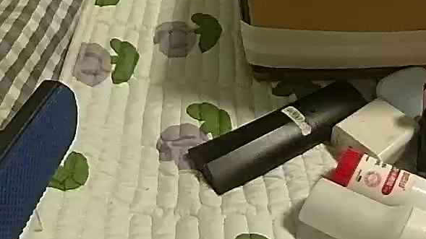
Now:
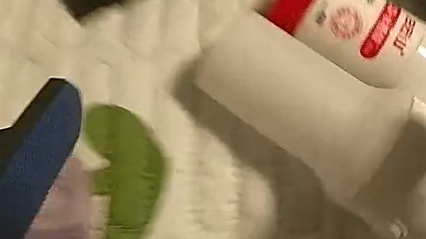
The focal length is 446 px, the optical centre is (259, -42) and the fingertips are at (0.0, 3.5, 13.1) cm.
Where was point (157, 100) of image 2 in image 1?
[275, 229]
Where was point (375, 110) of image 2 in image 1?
[394, 217]
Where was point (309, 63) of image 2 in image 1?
[356, 200]
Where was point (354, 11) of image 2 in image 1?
[376, 173]
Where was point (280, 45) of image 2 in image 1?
[340, 193]
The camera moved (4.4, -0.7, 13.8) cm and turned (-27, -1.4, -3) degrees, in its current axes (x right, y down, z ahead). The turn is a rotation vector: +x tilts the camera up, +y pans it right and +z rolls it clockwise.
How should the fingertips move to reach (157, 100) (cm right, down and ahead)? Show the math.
In image 1: (275, 229)
Lens distortion: large, but it mostly cancels out here
Corrected for the turn = (275, 229) rotated by (27, 1.4, 3) degrees = (276, -8)
Parallax in x = 276 - 157 = 119 px
Pixels from centre = 276 - 259 = 17 px
Depth = (focal length * move right - pixels from centre * move ahead) / parallax = (446 * 4.4 - 17 * 13.8) / 119 = (1962.4 - 234.6) / 119 = 1727.8 / 119 = 14.5 cm
Right of the camera: about -3.5 cm
Down from the camera: about 4.9 cm
Offset = (right, down, depth) - fingertips = (-3.5, 4.9, 14.5) - (0.0, 3.5, 13.1) = (-3.5, 1.4, 1.4) cm
Between the fingers? maybe
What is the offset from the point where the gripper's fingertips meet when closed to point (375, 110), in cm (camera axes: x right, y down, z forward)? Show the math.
In image 1: (394, 217)
Lens distortion: too large to triangulate
Depth by eye: about 12.3 cm
Right of the camera: about 3.4 cm
Down from the camera: about 4.5 cm
Offset = (right, down, depth) - fingertips = (3.4, 4.5, 12.3) - (0.0, 3.5, 13.1) = (3.4, 1.0, -0.8) cm
Between the fingers? maybe
